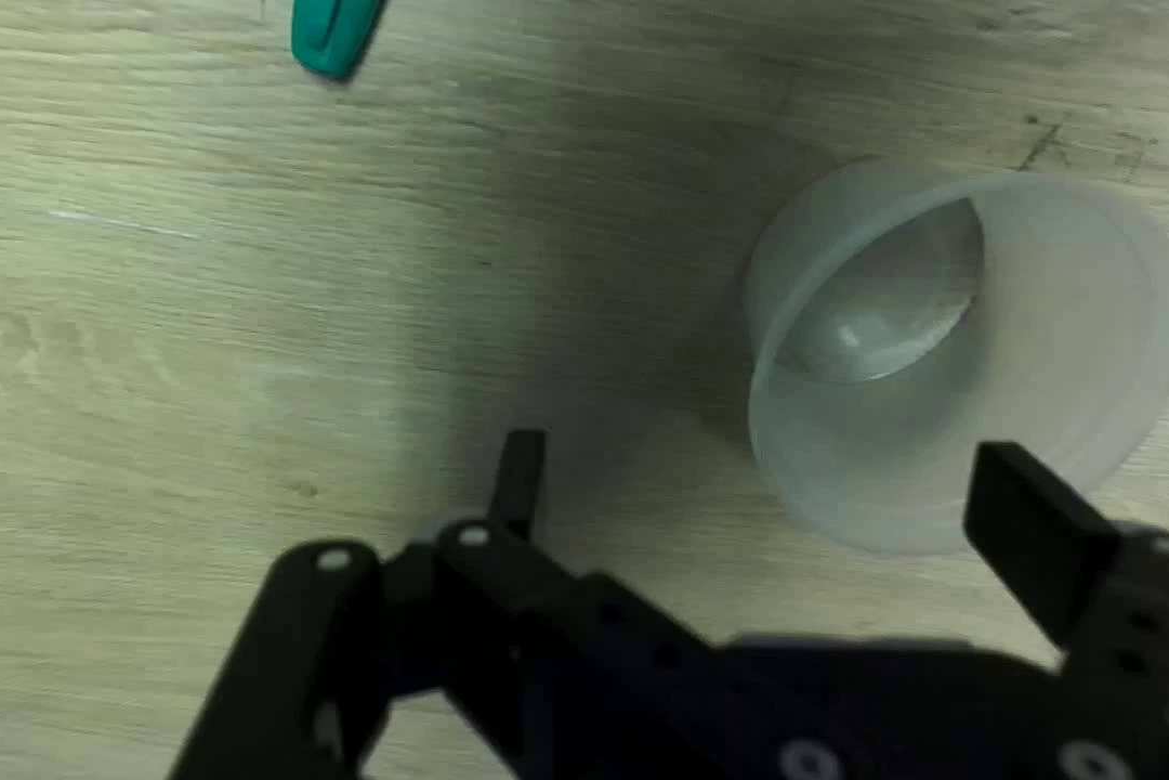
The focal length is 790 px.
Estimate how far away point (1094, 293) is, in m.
0.242
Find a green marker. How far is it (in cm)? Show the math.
Pixel: (324, 50)
Edges: (291, 39), (368, 39)
Apparent size = 368 - 291 = 77 px
True size ~ 2.0 cm
Distance from the camera = focal length * true size / apparent size = 790 * 2.0 / 77 = 20.5 cm
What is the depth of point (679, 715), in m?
0.075
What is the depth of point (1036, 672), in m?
0.092
